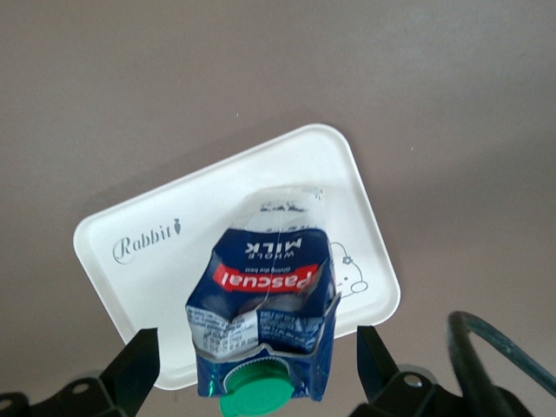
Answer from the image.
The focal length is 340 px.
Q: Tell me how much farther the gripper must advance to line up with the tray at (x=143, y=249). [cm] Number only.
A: 19.1
